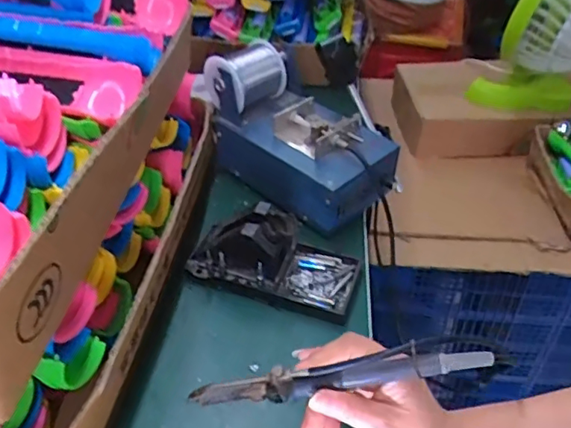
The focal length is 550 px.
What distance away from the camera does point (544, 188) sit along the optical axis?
0.876m

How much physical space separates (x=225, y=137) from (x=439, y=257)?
0.381m

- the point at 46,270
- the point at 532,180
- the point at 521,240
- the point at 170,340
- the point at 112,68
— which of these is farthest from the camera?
the point at 532,180

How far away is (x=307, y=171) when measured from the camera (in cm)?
55.0

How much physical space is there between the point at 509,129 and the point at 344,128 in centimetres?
48.4

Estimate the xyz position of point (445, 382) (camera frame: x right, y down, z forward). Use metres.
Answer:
(0.314, 0.331, 1.081)

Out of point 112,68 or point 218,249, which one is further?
point 218,249

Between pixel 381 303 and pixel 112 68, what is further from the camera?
pixel 381 303

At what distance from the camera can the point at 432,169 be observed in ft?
3.167

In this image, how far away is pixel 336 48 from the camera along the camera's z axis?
0.576m

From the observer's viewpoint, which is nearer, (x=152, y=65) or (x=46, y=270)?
(x=46, y=270)

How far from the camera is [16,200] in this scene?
0.370 metres

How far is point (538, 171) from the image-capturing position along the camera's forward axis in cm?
90.3

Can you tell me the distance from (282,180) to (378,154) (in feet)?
0.344

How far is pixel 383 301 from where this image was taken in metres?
0.954

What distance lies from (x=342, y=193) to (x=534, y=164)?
51.7 cm

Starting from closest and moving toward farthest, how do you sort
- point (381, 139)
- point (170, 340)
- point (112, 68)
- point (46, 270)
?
point (46, 270) → point (112, 68) → point (170, 340) → point (381, 139)

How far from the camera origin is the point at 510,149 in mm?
965

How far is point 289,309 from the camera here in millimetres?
501

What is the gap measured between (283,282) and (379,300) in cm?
47.1

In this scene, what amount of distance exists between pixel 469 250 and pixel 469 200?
0.135 meters

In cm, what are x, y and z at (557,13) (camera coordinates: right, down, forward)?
(36.6, -27.1, 74.0)

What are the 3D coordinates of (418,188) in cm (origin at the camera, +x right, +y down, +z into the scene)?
(22.0, -4.3, 91.1)
